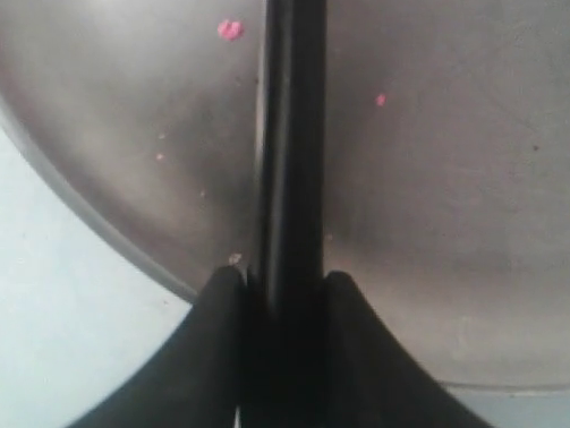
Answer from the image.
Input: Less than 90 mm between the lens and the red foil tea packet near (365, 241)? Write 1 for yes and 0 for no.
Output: I can't spot any red foil tea packet.
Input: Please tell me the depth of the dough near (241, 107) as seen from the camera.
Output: I can't spot any dough.
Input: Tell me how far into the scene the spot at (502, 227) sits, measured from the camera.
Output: 135 mm
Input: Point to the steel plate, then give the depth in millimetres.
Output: (469, 177), 134 mm
